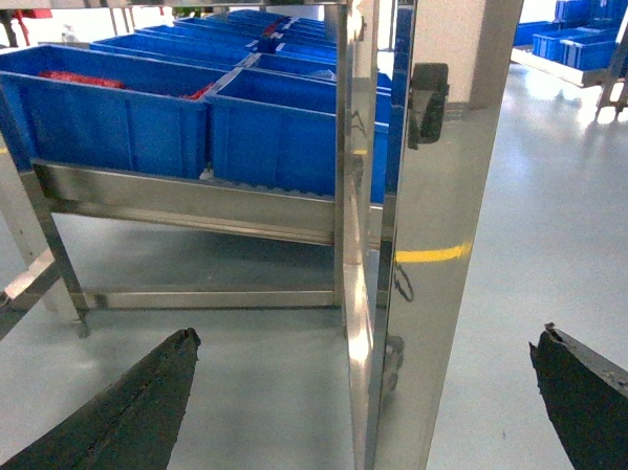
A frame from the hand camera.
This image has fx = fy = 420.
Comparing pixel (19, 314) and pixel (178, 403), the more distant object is pixel (19, 314).
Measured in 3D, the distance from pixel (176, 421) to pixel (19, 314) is thirty-one inches.
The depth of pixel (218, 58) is fifty-eight inches.
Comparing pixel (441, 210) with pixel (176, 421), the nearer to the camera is pixel (176, 421).
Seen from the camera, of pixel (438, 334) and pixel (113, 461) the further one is pixel (438, 334).
